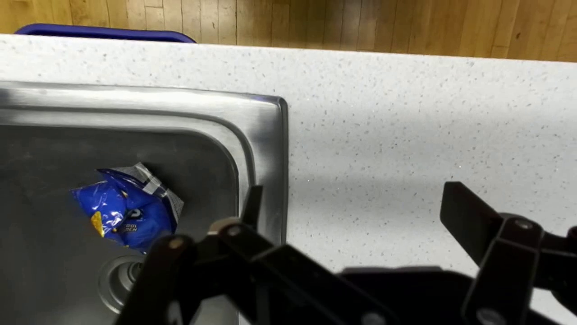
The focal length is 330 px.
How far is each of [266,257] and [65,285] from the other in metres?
0.575

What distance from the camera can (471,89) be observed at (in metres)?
0.309

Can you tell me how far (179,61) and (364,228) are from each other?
24.7 cm

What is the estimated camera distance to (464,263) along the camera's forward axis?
36.9cm

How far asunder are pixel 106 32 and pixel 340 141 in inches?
21.67

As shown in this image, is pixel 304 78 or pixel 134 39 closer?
pixel 304 78

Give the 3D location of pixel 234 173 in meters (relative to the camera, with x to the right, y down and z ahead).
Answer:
(-0.057, 0.014, 0.331)

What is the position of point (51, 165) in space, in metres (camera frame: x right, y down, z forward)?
(-0.329, 0.010, 0.451)

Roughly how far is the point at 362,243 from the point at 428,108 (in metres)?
0.155

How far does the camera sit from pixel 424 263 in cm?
36.7

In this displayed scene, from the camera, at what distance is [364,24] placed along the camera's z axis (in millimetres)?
1125

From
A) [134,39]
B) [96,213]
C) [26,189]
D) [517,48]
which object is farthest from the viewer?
[517,48]

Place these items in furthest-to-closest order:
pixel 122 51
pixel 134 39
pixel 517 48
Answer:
1. pixel 517 48
2. pixel 134 39
3. pixel 122 51

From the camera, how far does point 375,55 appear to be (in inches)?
11.69

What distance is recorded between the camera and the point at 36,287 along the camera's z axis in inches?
20.14

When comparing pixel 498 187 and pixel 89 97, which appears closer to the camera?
pixel 89 97

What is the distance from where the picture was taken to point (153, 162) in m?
0.453

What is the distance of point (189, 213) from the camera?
47.9 centimetres

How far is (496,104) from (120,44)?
35.0 centimetres

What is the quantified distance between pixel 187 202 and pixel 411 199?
0.305m

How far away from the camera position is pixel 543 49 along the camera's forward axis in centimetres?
119.7

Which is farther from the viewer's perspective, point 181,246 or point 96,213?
point 96,213

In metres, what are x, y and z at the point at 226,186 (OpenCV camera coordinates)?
(-0.093, 0.039, 0.467)
